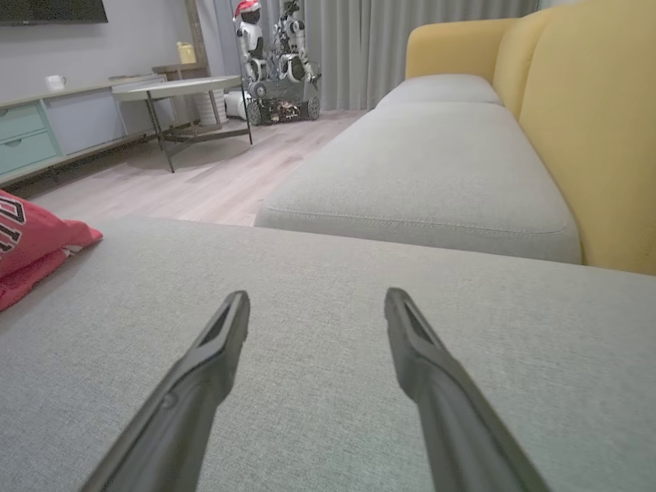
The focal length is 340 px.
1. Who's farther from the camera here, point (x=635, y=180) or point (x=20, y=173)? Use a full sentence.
Comparing how far point (x=635, y=180) and point (x=20, y=173) are from the camera, the farther is point (x=20, y=173).
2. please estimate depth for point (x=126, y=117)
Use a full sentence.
The distance from the camera to point (x=126, y=117) comes out to 2.35 m.
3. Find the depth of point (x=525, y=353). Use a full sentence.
The depth at point (x=525, y=353) is 0.24 m.
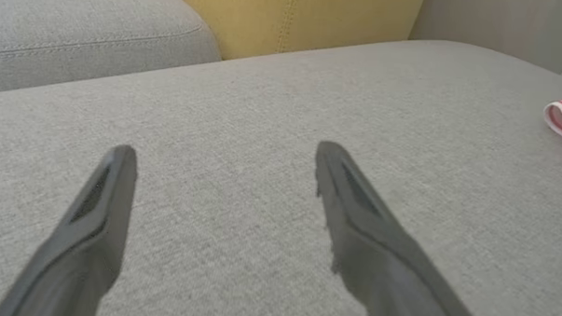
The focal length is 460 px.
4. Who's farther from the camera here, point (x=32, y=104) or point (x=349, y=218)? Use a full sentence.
Comparing how far point (x=32, y=104) and point (x=349, y=218) are from the camera, the farther is point (x=32, y=104).
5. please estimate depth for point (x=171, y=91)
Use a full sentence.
The distance from the camera to point (x=171, y=91) comes out to 0.29 m.
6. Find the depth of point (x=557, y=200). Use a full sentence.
The depth at point (x=557, y=200) is 0.27 m.
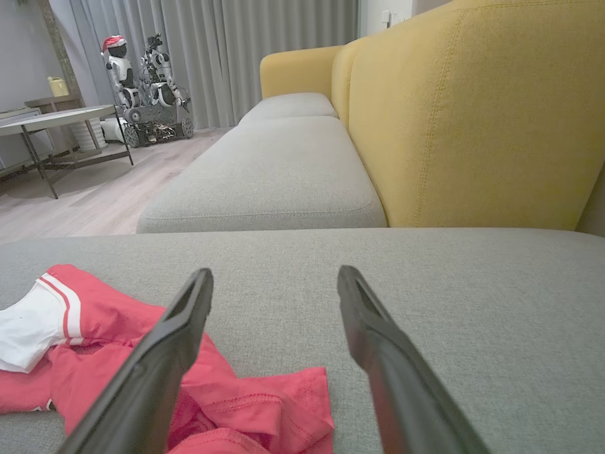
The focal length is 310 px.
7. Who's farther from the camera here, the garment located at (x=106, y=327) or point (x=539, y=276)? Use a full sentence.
Comparing how far the garment located at (x=106, y=327) and point (x=539, y=276) are from the camera, the farther is point (x=539, y=276).
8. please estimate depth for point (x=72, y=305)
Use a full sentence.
The distance from the camera to point (x=72, y=305) comes out to 0.29 m.
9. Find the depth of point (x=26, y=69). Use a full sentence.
The depth at point (x=26, y=69) is 2.61 m.
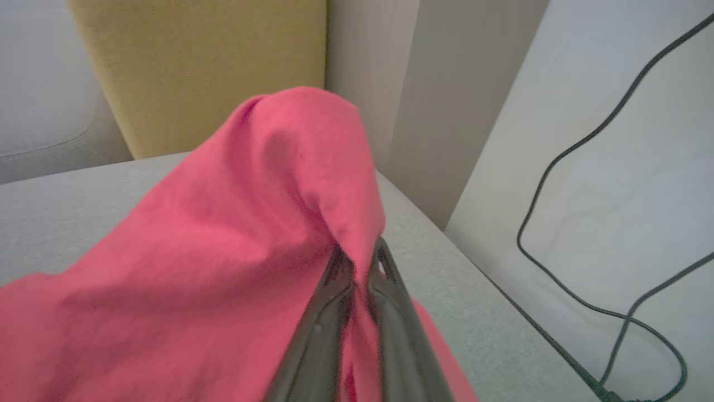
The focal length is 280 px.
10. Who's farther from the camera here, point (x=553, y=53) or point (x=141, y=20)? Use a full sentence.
Comparing how far point (x=553, y=53) and point (x=141, y=20) are from the camera, the farther is point (x=553, y=53).
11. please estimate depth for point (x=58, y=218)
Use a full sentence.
The distance from the camera to point (x=58, y=218) comes out to 0.21 m.
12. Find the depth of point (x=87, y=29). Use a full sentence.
The depth at point (x=87, y=29) is 0.29 m.
